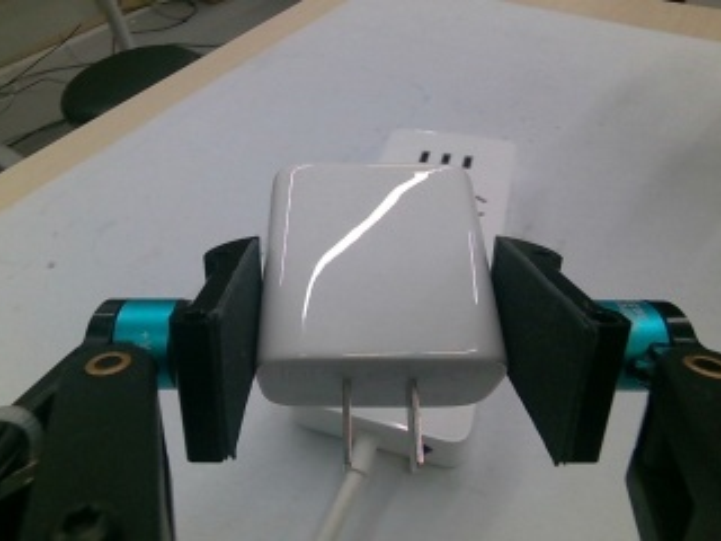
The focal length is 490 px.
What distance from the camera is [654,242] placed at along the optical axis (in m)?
0.306

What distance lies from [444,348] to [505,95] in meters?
0.393

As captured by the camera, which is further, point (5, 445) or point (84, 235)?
point (84, 235)

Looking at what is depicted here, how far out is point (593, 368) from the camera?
67 millimetres

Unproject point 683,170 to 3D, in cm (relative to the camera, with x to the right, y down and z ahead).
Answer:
(22.2, -6.9, 34.7)

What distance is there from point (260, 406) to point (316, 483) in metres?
0.050

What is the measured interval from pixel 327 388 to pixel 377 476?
0.160 metres

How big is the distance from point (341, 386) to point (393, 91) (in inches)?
15.66

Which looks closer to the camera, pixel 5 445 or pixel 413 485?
pixel 5 445

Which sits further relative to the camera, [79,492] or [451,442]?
[451,442]

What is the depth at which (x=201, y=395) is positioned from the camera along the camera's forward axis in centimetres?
7.1

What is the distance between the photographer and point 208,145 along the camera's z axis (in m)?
0.407

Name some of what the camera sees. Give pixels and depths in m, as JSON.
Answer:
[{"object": "white charger", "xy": [375, 280], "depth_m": 0.086}]

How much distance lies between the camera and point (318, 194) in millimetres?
98

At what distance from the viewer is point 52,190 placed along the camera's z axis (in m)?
0.383

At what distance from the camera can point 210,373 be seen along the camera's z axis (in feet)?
0.227

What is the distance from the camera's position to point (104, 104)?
2.970 feet

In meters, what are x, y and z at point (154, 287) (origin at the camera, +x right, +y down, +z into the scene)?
(-0.134, 0.011, 0.309)
